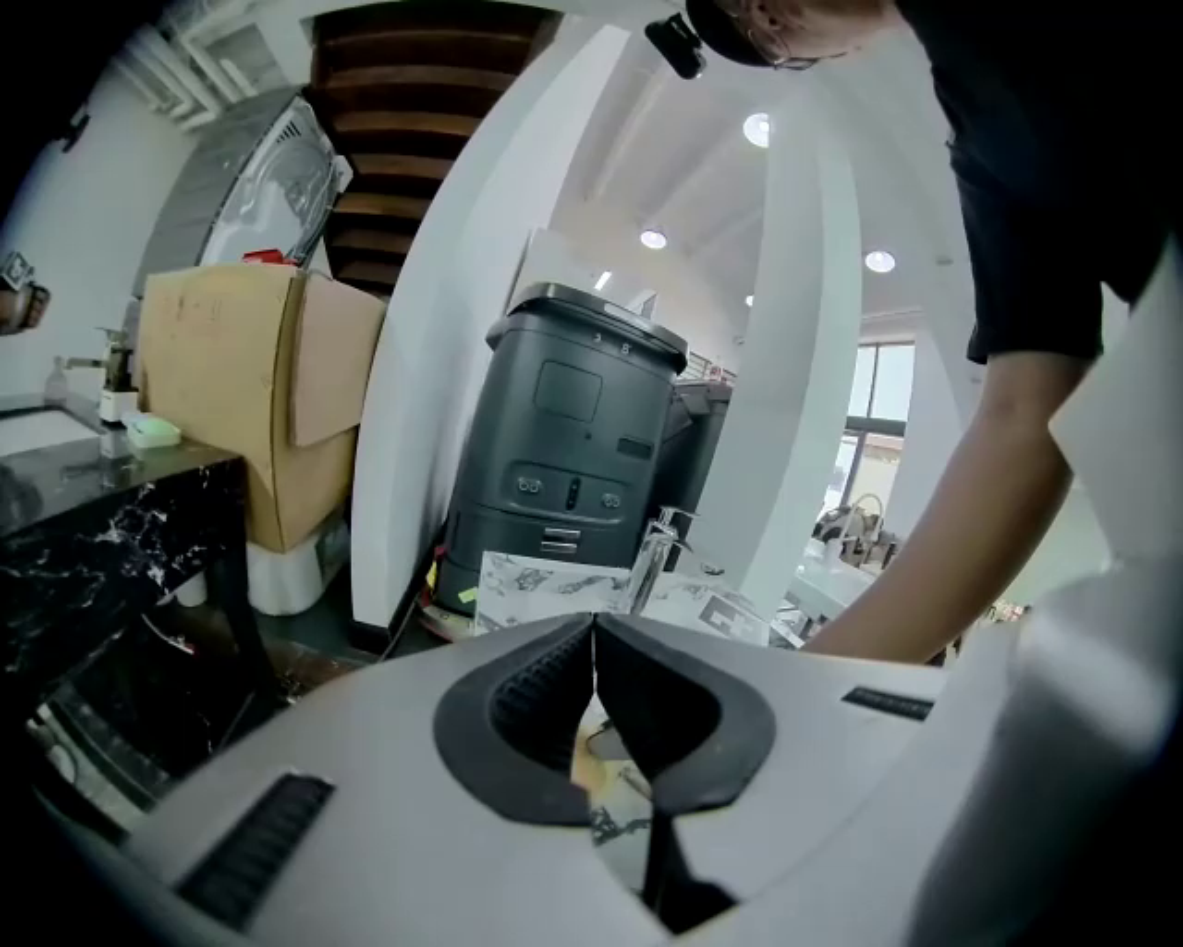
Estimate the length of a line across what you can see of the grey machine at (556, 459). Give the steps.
Real span ~ 53.6 cm
Endpoints: (466, 438), (653, 482)
Span in the image = sqrt((653 - 466)**2 + (482 - 438)**2) = 192 px
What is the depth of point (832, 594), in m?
0.616
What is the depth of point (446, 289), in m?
0.510
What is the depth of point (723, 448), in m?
0.718
